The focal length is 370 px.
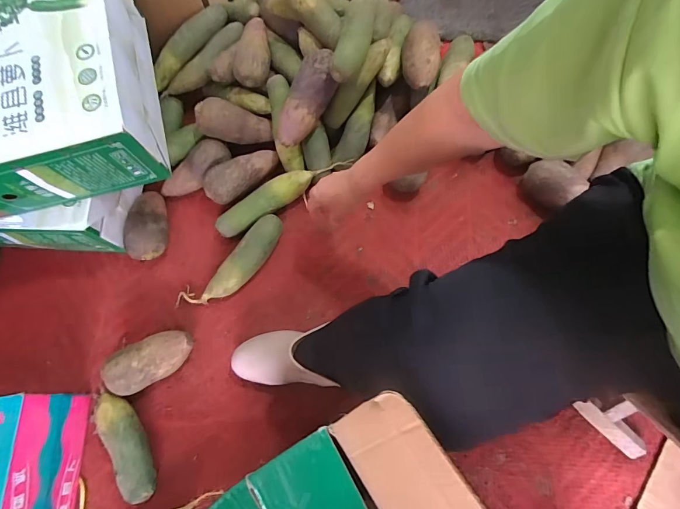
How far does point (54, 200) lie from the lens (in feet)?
1.933

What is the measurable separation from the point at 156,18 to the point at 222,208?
0.419m

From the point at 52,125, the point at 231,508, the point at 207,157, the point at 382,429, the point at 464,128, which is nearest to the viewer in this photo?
the point at 382,429

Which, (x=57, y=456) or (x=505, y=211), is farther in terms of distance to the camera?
(x=505, y=211)

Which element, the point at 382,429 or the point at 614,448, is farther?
the point at 614,448

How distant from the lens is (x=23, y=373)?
0.660 m

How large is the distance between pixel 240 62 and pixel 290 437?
70.4 cm

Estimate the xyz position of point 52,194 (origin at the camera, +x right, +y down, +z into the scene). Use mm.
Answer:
(-451, -94, 573)

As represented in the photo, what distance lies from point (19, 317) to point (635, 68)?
941mm

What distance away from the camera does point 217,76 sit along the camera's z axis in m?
0.781

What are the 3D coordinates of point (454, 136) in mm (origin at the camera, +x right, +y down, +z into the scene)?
(121, -124, 384)

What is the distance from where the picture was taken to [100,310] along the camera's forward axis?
27.45 inches

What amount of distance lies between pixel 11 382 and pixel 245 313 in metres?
0.428

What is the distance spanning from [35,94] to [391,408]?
625 mm

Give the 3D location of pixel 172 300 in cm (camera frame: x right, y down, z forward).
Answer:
(-32.4, 9.0, 70.6)

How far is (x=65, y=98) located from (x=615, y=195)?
0.688 metres

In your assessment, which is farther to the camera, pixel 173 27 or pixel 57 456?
pixel 173 27

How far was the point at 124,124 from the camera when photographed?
49.4 centimetres

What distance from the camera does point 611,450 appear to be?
22.64 inches

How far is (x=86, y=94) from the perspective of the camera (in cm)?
50.5

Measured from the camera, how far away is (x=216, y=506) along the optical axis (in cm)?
25.5

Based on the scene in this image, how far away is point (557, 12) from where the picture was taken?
23.3cm

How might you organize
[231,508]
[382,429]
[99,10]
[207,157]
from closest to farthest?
1. [382,429]
2. [231,508]
3. [99,10]
4. [207,157]
